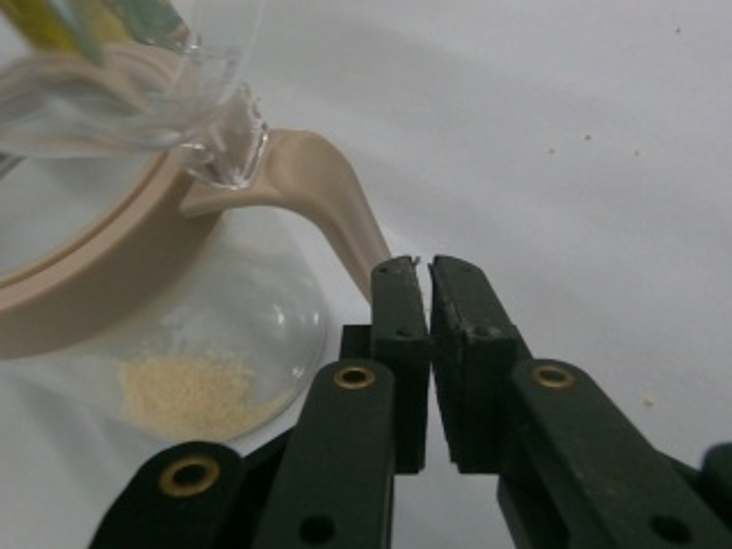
Q: Which is nearer to us in this shot, the point at (522, 273) or the point at (394, 339)?
A: The point at (394, 339).
Q: How far is the point at (680, 396) from me, looking through this camera? [centimeters]
A: 13.6 cm.
Q: What is the distance between the camera and the point at (447, 74)? [centimeters]
A: 23.5 cm.
Q: What's nearer the camera in this picture, the point at (399, 328) or the point at (282, 390)?
A: The point at (399, 328).
Q: For this image, is the point at (273, 284) less than 10 cm away from the camera?
A: No.
